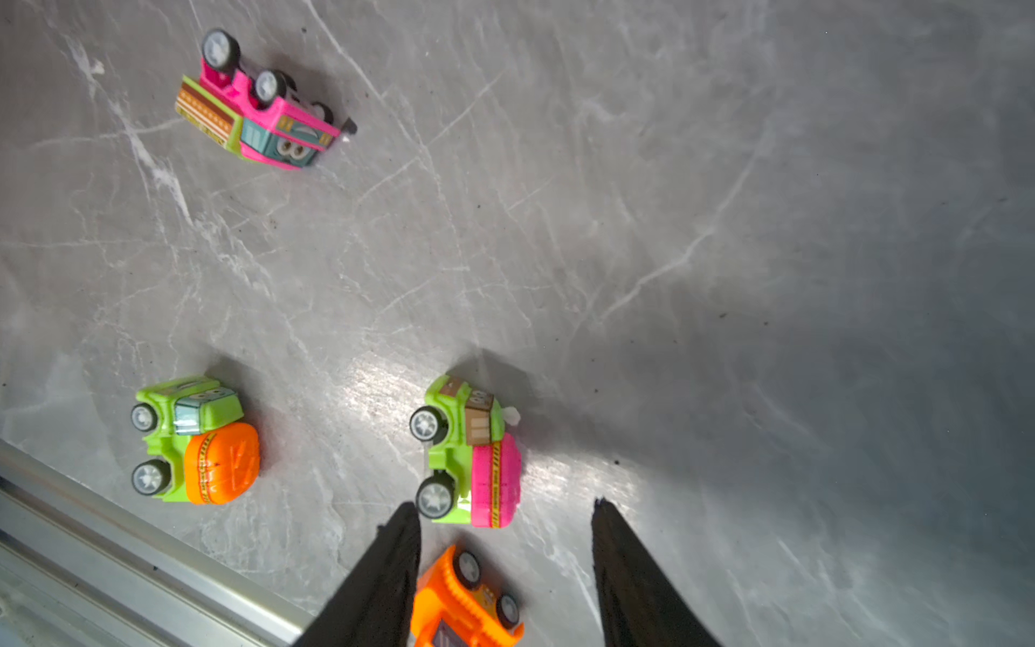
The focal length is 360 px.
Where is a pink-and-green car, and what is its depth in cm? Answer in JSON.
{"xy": [242, 102], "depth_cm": 13.4}
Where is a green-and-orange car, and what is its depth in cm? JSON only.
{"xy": [188, 412], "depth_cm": 14.9}
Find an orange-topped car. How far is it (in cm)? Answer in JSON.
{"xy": [461, 614], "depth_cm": 13.7}
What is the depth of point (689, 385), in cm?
13.6
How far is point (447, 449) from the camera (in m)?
0.128
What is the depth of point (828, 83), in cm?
12.2
